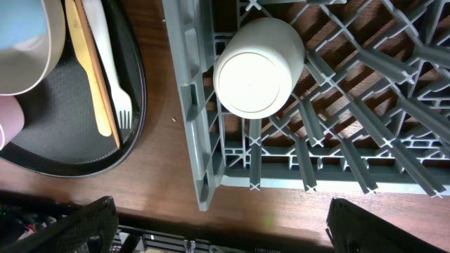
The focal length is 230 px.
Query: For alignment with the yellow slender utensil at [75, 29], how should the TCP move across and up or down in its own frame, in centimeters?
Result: Left 17.3 cm, up 6.4 cm
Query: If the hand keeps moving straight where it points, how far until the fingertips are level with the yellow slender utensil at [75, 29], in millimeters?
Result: ~212 mm
